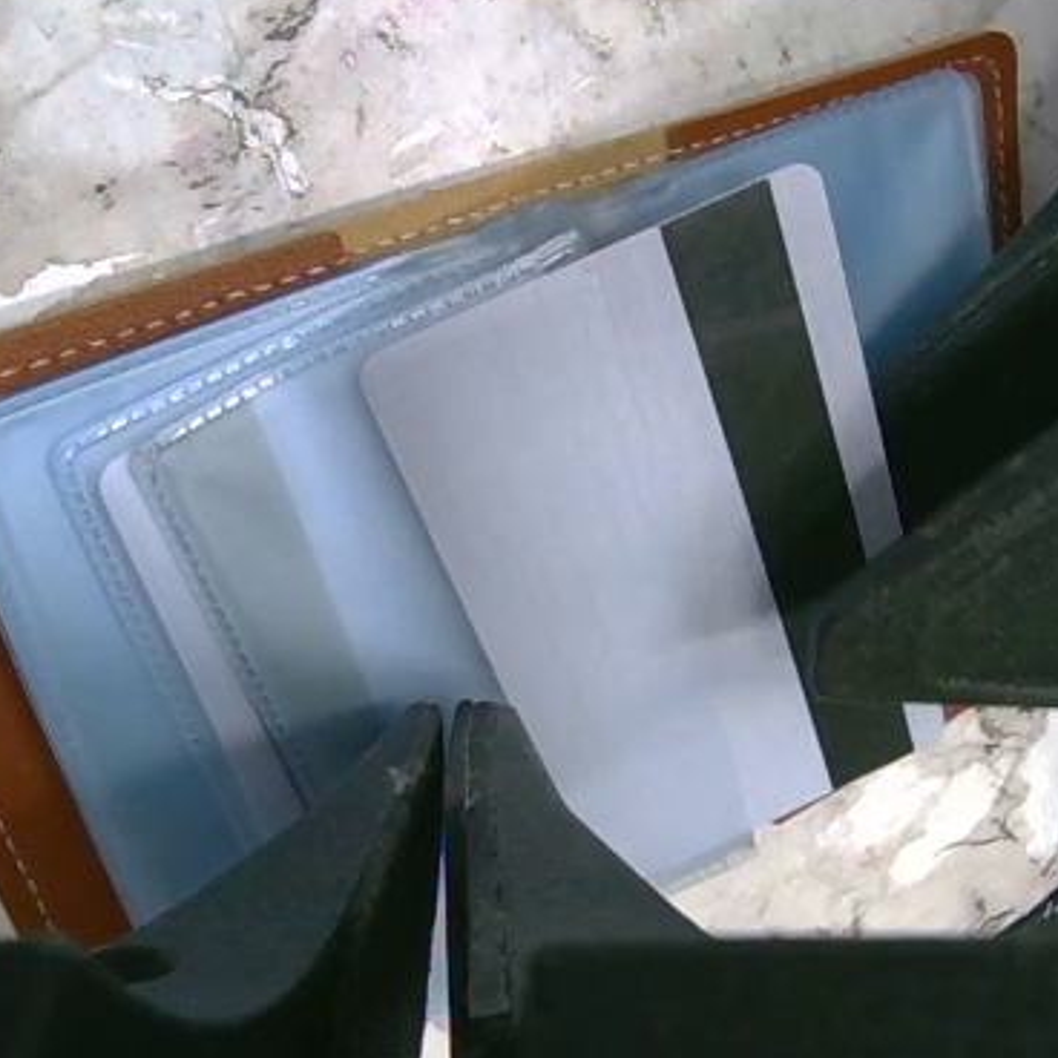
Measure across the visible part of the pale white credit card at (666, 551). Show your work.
Real size ≈ 5.3 cm
Edge pixels: (477, 637), (878, 456)
Size in pixels = √((878 - 477)² + (637 - 456)²) = 440 px
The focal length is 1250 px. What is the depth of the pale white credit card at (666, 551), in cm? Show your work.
Distance from the camera = focal length · real size / size in pixels = 1250 · 5.3 / 440 = 15.1 cm
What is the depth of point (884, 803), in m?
0.21
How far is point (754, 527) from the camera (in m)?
0.15
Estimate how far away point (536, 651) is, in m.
0.15
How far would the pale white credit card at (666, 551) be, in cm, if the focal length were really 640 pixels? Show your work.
Distance from the camera = focal length · real size / size in pixels = 640 · 5.3 / 440 = 7.7 cm
